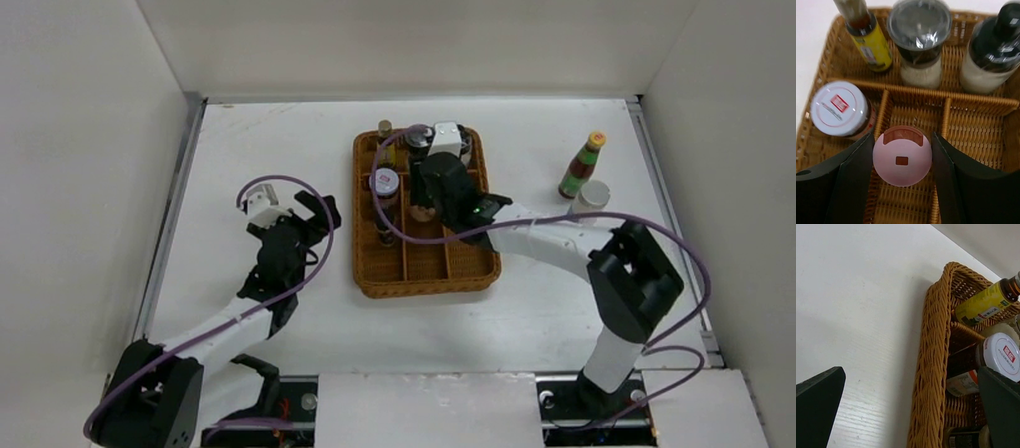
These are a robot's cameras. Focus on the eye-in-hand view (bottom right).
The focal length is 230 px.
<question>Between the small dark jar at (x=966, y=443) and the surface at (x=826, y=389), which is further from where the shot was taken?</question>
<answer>small dark jar at (x=966, y=443)</answer>
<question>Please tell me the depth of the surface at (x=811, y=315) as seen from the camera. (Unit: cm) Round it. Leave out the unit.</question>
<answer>26</answer>
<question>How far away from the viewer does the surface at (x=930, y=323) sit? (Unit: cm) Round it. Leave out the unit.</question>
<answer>32</answer>
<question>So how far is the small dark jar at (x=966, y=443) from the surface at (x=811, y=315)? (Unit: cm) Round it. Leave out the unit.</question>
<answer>22</answer>
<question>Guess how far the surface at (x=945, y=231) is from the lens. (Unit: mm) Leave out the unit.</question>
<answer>507</answer>
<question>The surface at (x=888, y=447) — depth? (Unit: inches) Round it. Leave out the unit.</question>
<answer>10</answer>
